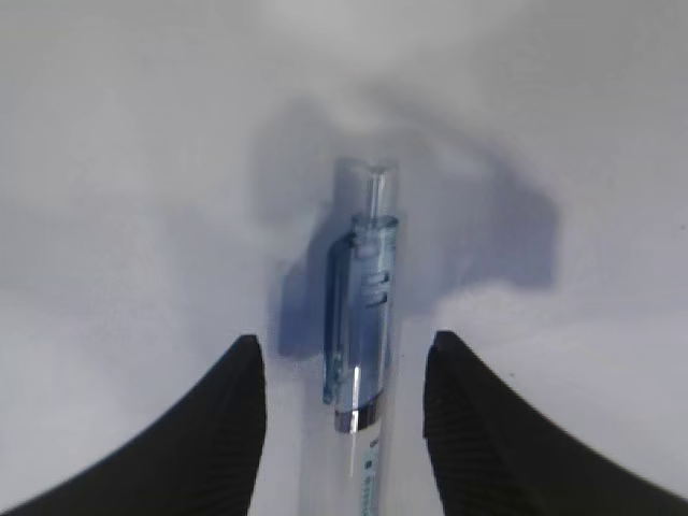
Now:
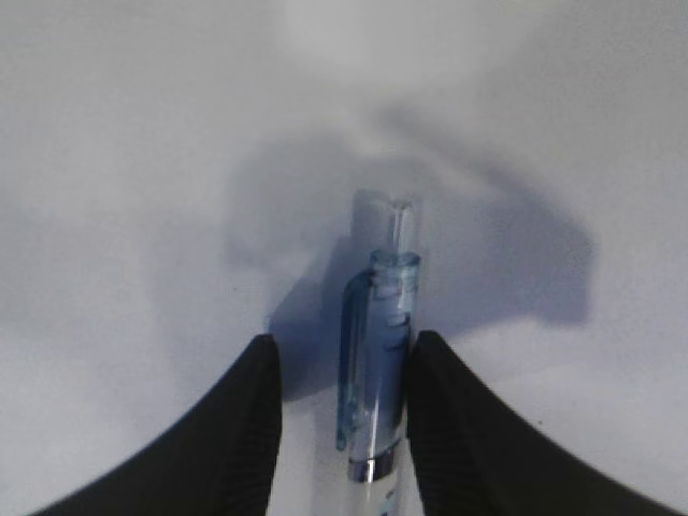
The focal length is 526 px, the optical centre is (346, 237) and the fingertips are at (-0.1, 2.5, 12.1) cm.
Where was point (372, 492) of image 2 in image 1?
[357, 442]
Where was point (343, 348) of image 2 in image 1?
[327, 307]
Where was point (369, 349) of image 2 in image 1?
[351, 307]
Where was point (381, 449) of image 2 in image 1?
[364, 400]
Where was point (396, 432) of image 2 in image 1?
[378, 383]
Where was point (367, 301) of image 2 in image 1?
[348, 262]
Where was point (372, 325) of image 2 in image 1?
[354, 283]
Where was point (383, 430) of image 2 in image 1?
[366, 382]
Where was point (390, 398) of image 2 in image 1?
[372, 351]
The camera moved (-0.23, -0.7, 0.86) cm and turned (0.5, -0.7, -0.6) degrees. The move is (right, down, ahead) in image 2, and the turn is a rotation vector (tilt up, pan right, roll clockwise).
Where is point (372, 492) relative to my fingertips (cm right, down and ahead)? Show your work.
In image 1: (357, 442)
Lens distortion: small
Without the rotation = (357, 442) rotated by (-0.5, 0.7, 0.6) degrees = (361, 448)
Shift in y = 448 - 492 = -44 px
Pixels from centre = 448 - 237 = 211 px
Depth = (focal length * move down - pixels from centre * move ahead) / shift = (526 * (-0.7) - 211 * 0.86) / (-44) = (-368.2 - 181.46) / (-44) = -549.66 / (-44) = 12.5 cm
Right of the camera = (x - centre x) * depth / focal length = (372 - 346) * 12.5 / 526 = 0.6 cm
Down from the camera = (y - centre y) * depth / focal length = (492 - 237) * 12.5 / 526 = 6.1 cm
From the fingertips = (right, down, depth) - fingertips = (0.6, 6.1, 12.5) - (-0.1, 2.5, 12.1) = (0.7, 3.6, 0.4) cm
Would the fingertips close on that exact spot? no
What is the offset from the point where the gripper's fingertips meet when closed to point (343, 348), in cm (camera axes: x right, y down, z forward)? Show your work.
In image 1: (327, 307)
Lens distortion: small
Without the rotation = (327, 307) rotated by (-0.5, 0.7, 0.6) degrees = (333, 311)
Shift in y = 311 - 348 = -37 px
Pixels from centre = 311 - 237 = 74 px
Depth = (focal length * move down - pixels from centre * move ahead) / shift = (526 * (-0.7) - 74 * 0.86) / (-37) = (-368.2 - 63.64) / (-37) = -431.84 / (-37) = 11.7 cm
Right of the camera = (x - centre x) * depth / focal length = (343 - 346) * 11.7 / 526 = -0.1 cm
Down from the camera = (y - centre y) * depth / focal length = (348 - 237) * 11.7 / 526 = 2.5 cm
From the fingertips = (right, down, depth) - fingertips = (-0.1, 2.5, 11.7) - (-0.1, 2.5, 12.1) = (0.0, 0.0, -0.4) cm
Would the fingertips close on that exact spot? yes
